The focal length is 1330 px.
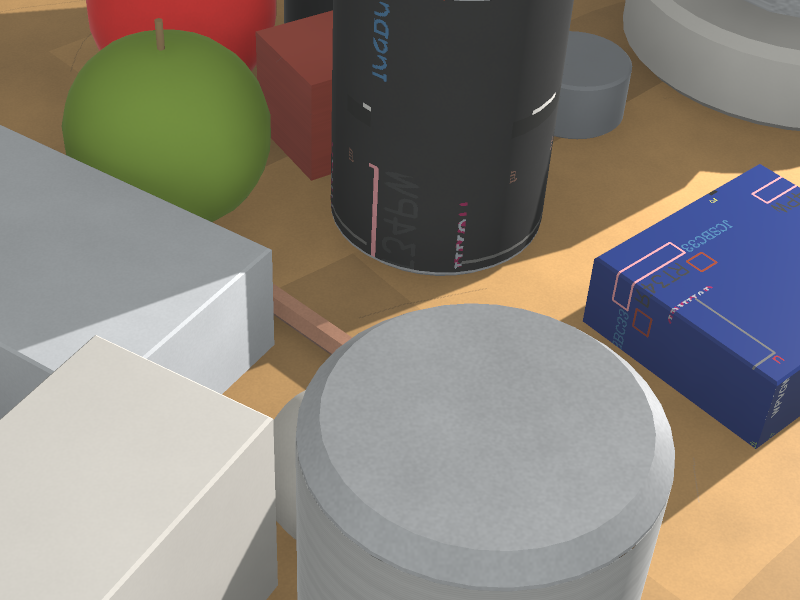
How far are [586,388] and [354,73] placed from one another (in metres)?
0.19

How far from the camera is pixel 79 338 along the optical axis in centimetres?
35.6

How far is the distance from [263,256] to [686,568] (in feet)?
0.48

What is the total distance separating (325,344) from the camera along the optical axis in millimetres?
409

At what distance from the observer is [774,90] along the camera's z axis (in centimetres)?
50.4

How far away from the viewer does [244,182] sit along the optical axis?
43.3 cm

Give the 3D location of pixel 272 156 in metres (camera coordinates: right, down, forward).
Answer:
(-0.047, -0.053, 0.490)

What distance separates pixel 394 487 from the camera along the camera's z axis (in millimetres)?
216

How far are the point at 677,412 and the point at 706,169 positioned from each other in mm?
130

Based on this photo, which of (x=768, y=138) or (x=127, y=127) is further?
(x=768, y=138)

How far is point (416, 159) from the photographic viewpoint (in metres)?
0.41

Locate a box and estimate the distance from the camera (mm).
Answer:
[714, 302], 397 mm

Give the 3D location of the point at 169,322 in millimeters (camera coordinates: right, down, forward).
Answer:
(-63, 6, 362)

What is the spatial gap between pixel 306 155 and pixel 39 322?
145 mm

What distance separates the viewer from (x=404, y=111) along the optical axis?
39.8cm

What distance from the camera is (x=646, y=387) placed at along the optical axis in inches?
9.41

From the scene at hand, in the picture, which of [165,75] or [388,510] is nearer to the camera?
[388,510]
